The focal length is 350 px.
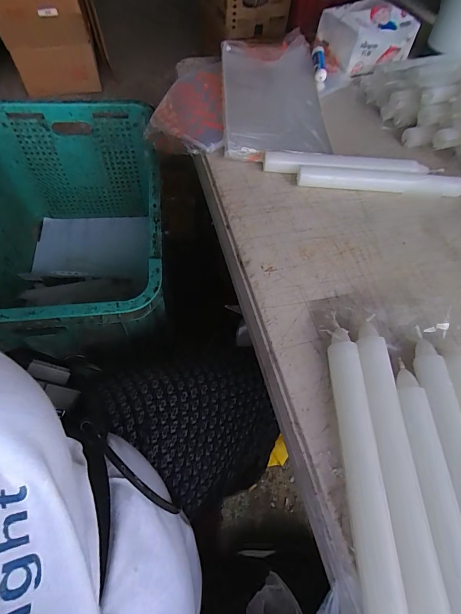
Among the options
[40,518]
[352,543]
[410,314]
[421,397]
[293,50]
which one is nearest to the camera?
[40,518]

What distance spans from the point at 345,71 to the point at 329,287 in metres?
0.39

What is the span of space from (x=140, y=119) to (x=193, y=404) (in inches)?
24.83

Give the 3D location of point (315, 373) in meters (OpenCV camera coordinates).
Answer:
(0.068, 0.053, 0.273)

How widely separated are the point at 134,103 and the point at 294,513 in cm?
101.6

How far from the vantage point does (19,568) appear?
13.0cm

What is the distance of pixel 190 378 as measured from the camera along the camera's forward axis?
421mm

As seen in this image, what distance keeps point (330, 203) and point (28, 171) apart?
2.500 ft

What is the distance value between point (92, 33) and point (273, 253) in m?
2.11

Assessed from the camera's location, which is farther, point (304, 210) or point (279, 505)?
point (279, 505)

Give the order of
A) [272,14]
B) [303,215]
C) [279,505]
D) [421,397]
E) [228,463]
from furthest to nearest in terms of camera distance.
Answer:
1. [272,14]
2. [279,505]
3. [228,463]
4. [303,215]
5. [421,397]

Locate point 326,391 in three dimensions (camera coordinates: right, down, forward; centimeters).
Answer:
(7.4, 6.5, 26.6)

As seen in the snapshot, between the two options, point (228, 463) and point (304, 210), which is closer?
point (304, 210)

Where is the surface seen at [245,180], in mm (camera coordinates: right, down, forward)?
(17, -144, 390)

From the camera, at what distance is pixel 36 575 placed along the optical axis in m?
0.14

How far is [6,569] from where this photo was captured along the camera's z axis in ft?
0.41

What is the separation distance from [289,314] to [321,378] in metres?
0.06

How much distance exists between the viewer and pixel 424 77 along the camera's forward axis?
45.3cm

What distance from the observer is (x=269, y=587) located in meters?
0.29

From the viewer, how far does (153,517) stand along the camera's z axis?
9.36 inches

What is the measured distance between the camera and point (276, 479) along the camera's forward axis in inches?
35.60

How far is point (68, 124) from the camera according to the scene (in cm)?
73.3

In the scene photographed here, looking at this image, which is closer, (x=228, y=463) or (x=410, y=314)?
(x=410, y=314)
